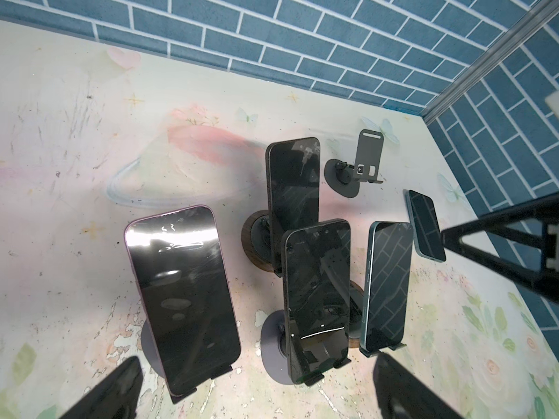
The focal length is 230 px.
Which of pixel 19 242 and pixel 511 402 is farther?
pixel 511 402

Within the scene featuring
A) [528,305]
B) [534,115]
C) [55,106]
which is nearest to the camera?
[55,106]

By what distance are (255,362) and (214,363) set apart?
0.089 meters

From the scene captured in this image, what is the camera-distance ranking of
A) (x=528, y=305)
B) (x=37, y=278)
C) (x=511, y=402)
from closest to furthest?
(x=37, y=278), (x=511, y=402), (x=528, y=305)

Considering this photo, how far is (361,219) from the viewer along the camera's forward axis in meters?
0.470

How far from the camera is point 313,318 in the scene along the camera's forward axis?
0.218 m

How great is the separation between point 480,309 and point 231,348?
1.741ft

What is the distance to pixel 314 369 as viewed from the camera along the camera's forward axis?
0.225 meters

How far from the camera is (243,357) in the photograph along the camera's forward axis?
271 mm

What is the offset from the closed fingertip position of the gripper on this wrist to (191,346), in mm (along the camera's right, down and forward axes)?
(-66, 53, 101)

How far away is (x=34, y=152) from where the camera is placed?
0.908 feet

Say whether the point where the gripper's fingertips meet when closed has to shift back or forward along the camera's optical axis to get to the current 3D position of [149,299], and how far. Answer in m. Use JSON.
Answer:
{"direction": "forward", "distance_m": 0.080}

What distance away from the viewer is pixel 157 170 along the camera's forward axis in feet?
1.104

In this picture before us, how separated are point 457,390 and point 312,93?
0.605 m

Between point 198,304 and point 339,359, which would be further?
point 339,359

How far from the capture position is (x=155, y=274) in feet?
0.563

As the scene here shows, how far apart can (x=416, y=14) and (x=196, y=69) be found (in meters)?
0.472

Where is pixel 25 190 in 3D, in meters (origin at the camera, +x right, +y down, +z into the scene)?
(-0.302, -0.022, 0.252)

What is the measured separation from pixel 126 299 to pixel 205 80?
0.398 metres

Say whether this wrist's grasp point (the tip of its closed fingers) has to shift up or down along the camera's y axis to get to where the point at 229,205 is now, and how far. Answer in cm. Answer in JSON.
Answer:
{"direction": "up", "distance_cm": 6.1}

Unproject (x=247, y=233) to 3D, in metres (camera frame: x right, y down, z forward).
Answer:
(-0.049, 0.035, 0.344)

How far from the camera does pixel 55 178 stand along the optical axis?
273mm

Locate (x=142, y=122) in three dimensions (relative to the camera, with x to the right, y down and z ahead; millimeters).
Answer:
(-219, -127, 364)

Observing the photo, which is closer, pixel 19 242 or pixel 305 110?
pixel 19 242

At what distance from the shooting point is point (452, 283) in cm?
49.6

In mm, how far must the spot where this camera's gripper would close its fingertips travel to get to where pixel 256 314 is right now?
225

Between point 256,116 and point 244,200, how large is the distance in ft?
0.621
